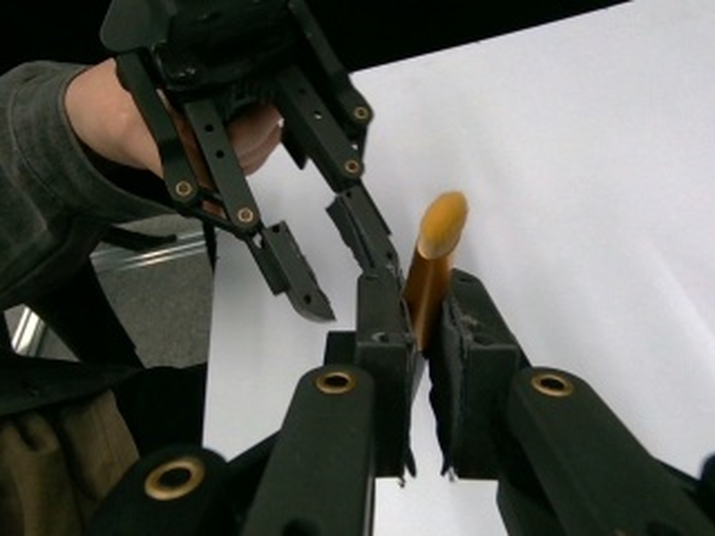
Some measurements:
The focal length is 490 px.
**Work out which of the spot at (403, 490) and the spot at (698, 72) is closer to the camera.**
spot at (403, 490)

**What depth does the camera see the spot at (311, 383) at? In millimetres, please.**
73

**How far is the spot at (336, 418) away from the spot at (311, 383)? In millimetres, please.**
9

